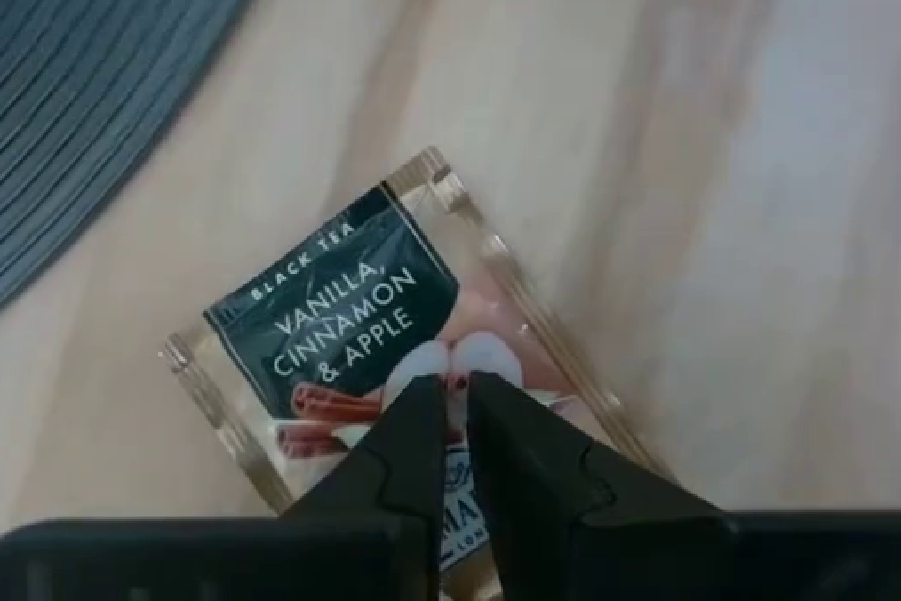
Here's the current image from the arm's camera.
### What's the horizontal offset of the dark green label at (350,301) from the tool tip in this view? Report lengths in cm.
That's 1.9 centimeters to the left.

